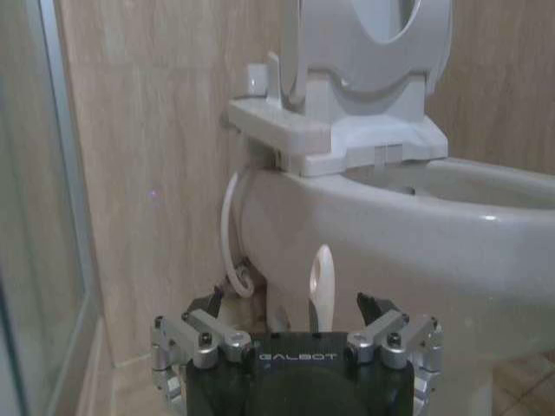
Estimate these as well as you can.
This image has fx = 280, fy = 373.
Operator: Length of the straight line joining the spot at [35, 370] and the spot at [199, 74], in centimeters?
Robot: 51.7
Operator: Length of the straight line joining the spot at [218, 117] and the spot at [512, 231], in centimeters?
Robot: 60.4
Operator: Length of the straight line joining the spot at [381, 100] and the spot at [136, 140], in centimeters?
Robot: 53.1
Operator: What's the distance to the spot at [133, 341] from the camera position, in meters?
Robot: 0.679
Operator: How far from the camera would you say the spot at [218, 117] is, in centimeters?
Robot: 70.2
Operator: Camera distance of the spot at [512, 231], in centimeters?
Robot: 28.0
